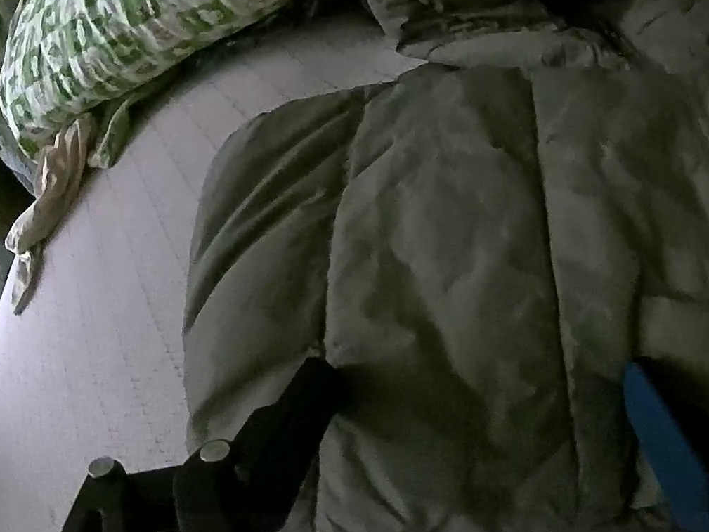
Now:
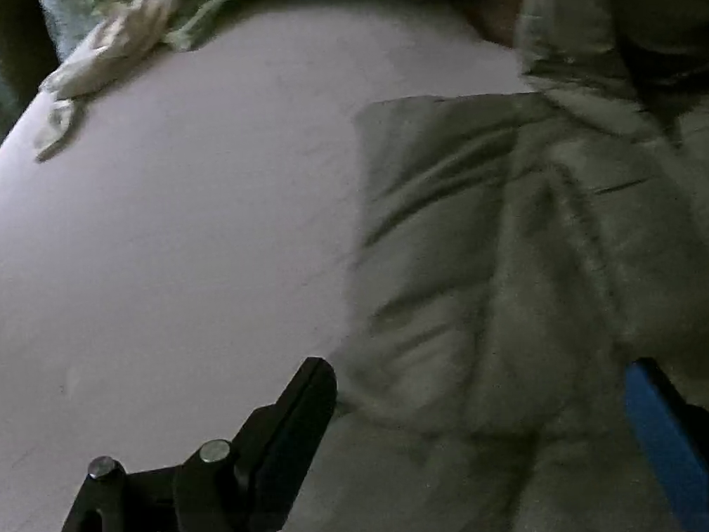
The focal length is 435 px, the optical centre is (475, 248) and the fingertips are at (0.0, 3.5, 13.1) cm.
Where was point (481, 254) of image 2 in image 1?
[302, 309]
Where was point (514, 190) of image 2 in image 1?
[351, 193]
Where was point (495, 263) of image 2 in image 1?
[324, 315]
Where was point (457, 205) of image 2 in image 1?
[267, 247]
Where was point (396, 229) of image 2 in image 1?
[206, 304]
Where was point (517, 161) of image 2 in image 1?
[356, 152]
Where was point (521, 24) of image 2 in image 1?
out of view
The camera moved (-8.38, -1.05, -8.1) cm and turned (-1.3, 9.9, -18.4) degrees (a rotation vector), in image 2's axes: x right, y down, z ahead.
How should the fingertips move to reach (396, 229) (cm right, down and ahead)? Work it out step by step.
In image 1: (206, 304)
Lens distortion: too large to triangulate
Depth by eye: about 19.8 cm
Right of the camera = (x - centre x) * depth / focal length = (396 - 475) * 19.8 / 435 = -3.6 cm
Down from the camera = (y - centre y) * depth / focal length = (229 - 248) * 19.8 / 435 = -0.9 cm
Offset = (right, down, depth) - fingertips = (-3.6, -0.9, 19.8) - (0.0, 3.5, 13.1) = (-3.6, -4.4, 6.7) cm
If I closed now, would that point be between the fingertips? no
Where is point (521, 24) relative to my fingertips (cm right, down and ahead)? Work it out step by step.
In image 1: out of view, so can't triangulate
Depth by eye: about 29.1 cm
Right of the camera: about 3.4 cm
Down from the camera: about -16.7 cm
Offset = (right, down, depth) - fingertips = (3.4, -16.7, 29.1) - (0.0, 3.5, 13.1) = (3.4, -20.2, 16.0) cm
If I closed now, would that point be between the fingertips? no
